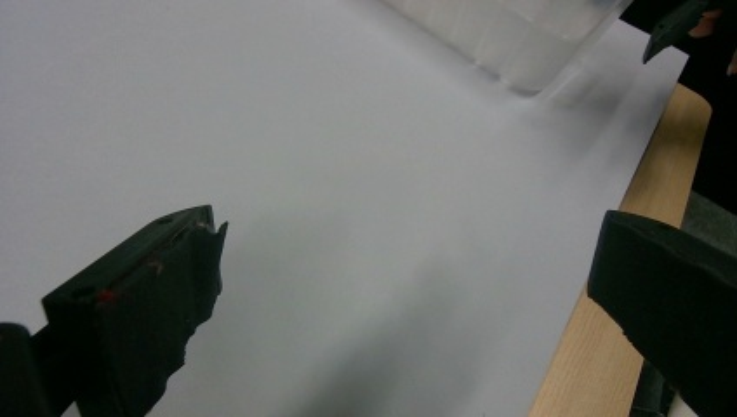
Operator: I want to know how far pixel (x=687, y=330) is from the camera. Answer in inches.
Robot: 2.5 inches
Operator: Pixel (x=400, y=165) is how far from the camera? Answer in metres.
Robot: 0.222 metres
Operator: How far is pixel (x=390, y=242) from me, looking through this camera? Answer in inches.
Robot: 7.4 inches
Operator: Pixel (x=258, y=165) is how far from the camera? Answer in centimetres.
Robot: 19.9 centimetres
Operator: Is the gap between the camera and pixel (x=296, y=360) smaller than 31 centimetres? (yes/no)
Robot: yes
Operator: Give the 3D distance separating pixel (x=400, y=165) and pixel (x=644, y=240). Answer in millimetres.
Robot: 157 millimetres
